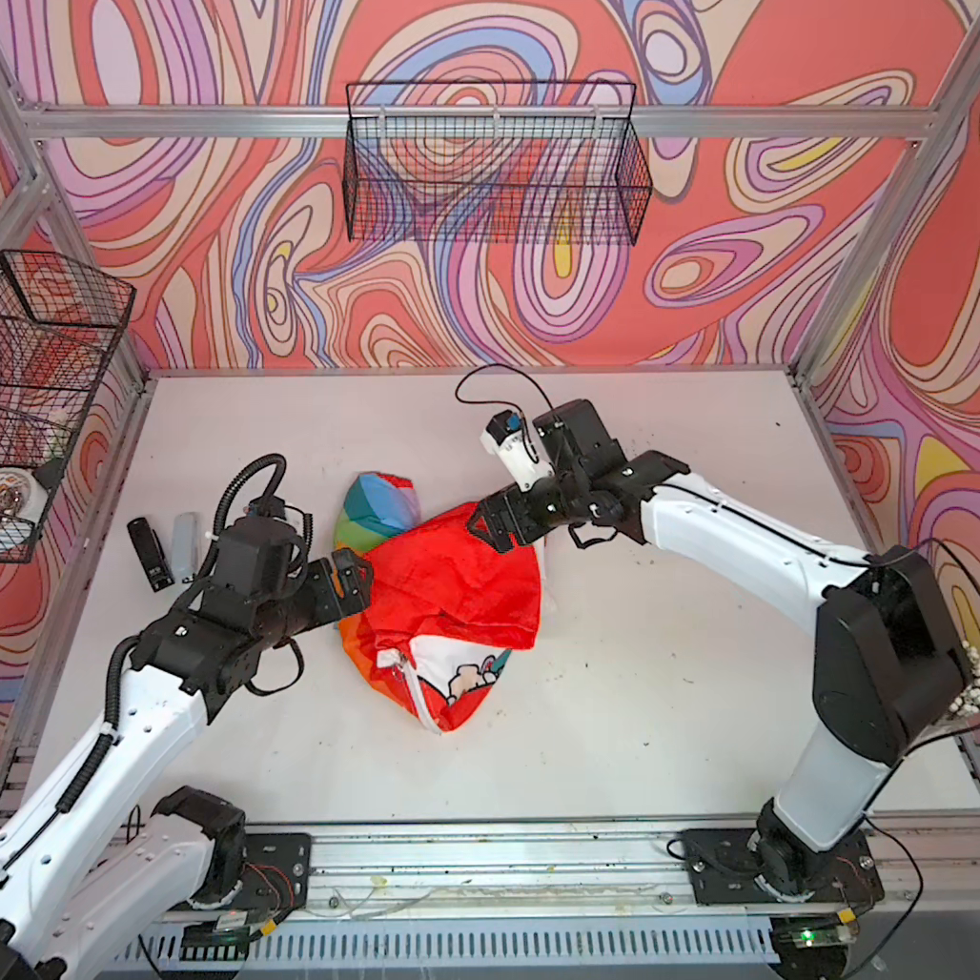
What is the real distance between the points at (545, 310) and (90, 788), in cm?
93.7
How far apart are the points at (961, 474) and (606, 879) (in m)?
0.66
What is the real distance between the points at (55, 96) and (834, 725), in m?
1.08
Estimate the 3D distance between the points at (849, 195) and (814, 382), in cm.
35.5
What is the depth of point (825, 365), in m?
1.22
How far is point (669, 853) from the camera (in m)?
0.75
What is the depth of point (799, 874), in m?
0.66
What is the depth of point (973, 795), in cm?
80.2
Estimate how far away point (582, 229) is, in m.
1.06
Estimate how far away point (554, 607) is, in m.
0.93
